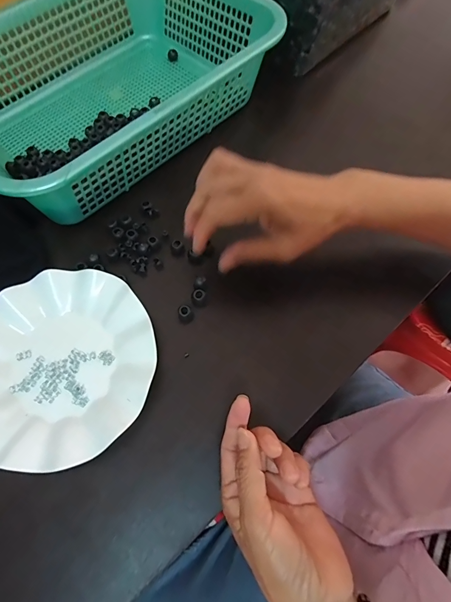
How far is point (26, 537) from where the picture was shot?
0.875 ft

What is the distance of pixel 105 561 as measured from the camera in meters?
0.260

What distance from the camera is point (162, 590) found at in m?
0.448

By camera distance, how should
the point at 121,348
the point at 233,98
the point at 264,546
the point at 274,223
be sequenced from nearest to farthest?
the point at 264,546 < the point at 274,223 < the point at 121,348 < the point at 233,98

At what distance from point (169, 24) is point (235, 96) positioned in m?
0.198

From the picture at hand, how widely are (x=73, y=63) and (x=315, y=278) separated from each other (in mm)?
471

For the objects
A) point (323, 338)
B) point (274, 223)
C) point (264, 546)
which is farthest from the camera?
point (323, 338)

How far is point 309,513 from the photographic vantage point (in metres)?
0.267

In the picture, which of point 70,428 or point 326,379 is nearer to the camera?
point 70,428

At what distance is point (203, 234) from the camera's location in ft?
0.964

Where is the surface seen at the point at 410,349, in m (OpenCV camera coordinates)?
(0.374, 0.100, 0.733)

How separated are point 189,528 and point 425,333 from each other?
60.2cm

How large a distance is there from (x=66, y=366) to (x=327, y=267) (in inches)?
12.04

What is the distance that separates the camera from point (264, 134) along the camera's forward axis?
62.1cm

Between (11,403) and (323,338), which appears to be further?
(323,338)

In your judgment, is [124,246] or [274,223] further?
[124,246]

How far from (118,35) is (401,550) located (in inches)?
27.46

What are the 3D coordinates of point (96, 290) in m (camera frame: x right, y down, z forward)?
(-0.136, -0.011, 0.337)

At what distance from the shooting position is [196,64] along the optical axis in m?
0.491

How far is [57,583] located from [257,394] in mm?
221

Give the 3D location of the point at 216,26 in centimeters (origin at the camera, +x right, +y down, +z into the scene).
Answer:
(-1.4, -37.1, 45.0)

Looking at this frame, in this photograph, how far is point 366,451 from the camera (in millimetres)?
370

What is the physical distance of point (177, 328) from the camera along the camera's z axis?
34.3cm
